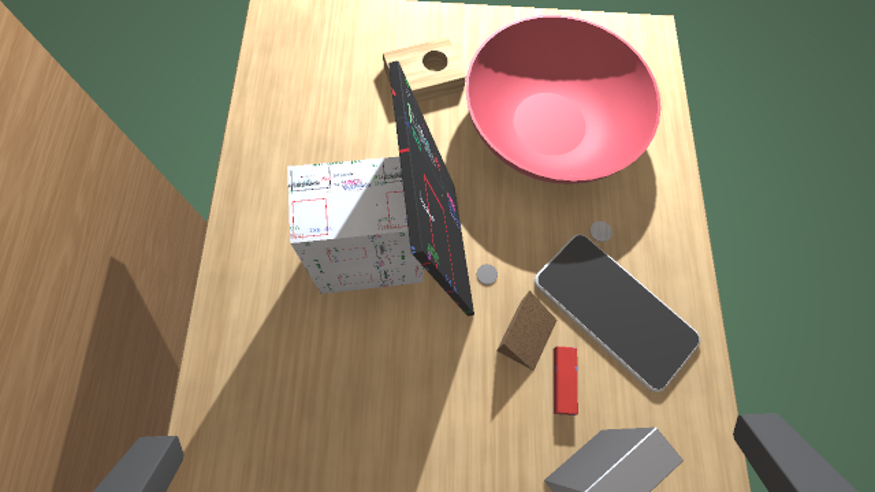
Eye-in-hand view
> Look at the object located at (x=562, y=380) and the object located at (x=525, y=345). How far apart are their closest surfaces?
7 mm.
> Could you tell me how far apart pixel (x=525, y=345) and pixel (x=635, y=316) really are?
113 mm.
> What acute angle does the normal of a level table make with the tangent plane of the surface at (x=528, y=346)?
44°.
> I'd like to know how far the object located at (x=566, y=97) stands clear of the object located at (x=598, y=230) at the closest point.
45 mm.
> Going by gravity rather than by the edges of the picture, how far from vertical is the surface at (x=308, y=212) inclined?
90°.
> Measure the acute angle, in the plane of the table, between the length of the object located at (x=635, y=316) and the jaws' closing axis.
46°.
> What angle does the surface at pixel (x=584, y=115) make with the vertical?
84°.
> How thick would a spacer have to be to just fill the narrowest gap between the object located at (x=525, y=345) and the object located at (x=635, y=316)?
10 mm.
